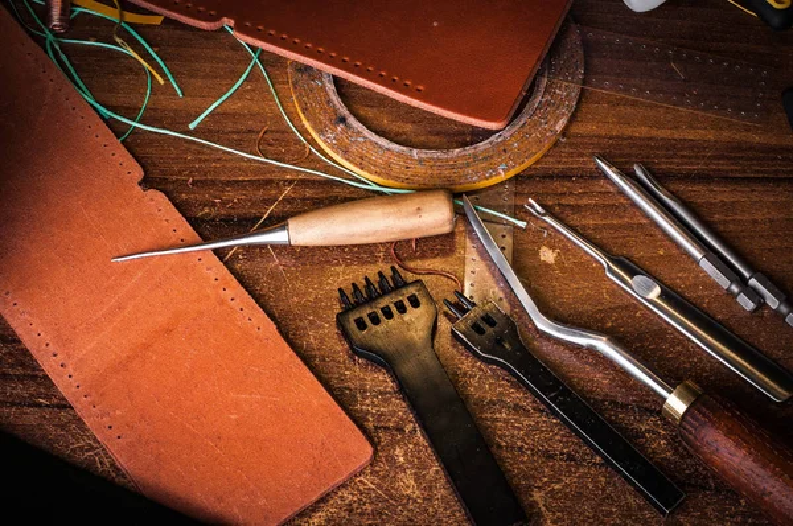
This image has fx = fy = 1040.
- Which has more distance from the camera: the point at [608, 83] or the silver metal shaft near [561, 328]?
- The point at [608, 83]
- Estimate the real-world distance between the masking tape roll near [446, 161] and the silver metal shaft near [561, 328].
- 8.6 centimetres
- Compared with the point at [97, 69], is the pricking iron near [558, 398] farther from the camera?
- No
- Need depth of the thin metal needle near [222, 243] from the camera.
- 39.8 centimetres
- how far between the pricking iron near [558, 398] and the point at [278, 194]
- 13.8 centimetres
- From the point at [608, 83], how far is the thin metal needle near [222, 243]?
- 18.5 centimetres
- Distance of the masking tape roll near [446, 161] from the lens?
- 42.8 centimetres
